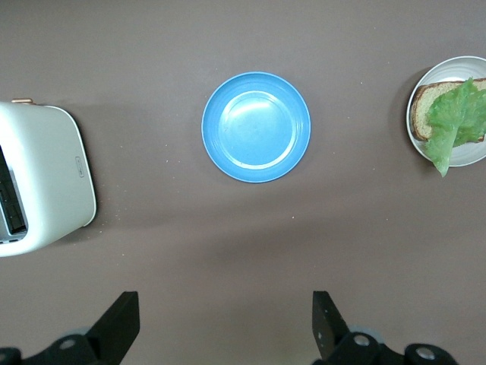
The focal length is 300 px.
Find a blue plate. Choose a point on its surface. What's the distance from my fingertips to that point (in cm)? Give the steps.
Where the fingertips would meet: at (227, 297), depth: about 16.4 cm
Blue plate: at (255, 128), depth: about 55.4 cm
Ahead = object depth - fingertip depth = 55.4 - 16.4 = 39.0 cm
Right of the fingertips: about 2.9 cm
Down from the fingertips: about -16.9 cm
Straight-line distance = sqrt(ahead^2 + right^2 + down^2) = sqrt(39.0^2 + 2.9^2 + (-16.9)^2) = 42.6 cm
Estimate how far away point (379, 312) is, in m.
0.631
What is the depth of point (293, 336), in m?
0.638
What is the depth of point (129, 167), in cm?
57.0
